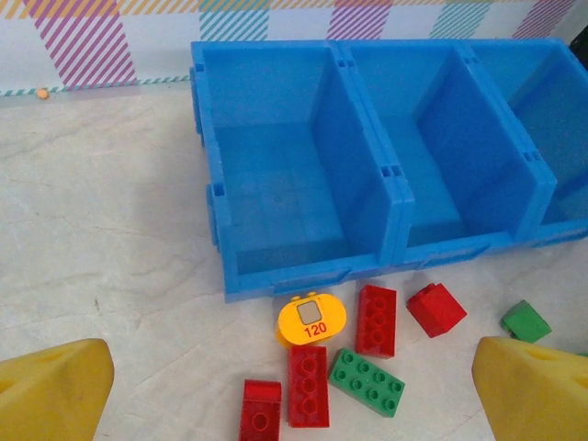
Prompt: Jaw opening for the red lego at pixel (434, 307)?
Response: 4.2 cm

Prompt: Quick check: width of the green lego at pixel (360, 378)?
Response: 3.3 cm

Prompt: From this vantage point, how far off is the red lego at pixel (434, 307)?
Response: 34.7 cm

Prompt: Depth to the green lego at pixel (360, 378), please.
Response: 31.8 cm

